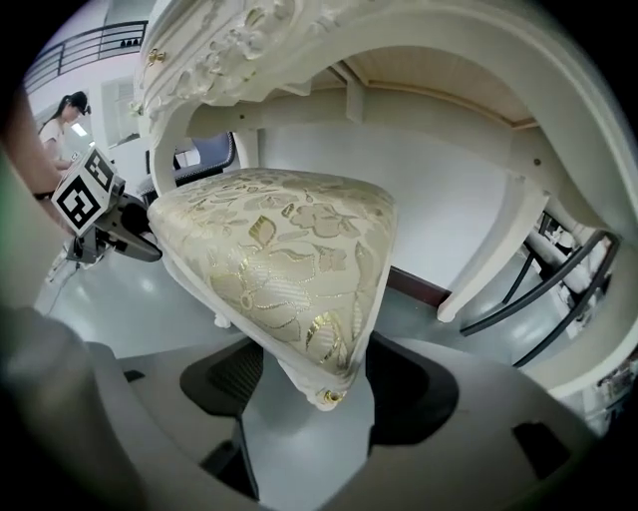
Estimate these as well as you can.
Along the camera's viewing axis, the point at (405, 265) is 0.438 metres out.
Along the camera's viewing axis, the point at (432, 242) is 0.368 metres out.
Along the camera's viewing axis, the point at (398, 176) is 0.322 metres out.
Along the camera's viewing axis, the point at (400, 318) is 0.401 metres out.
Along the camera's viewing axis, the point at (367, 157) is 0.333 metres out.
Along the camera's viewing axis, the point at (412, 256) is 0.418 metres out.
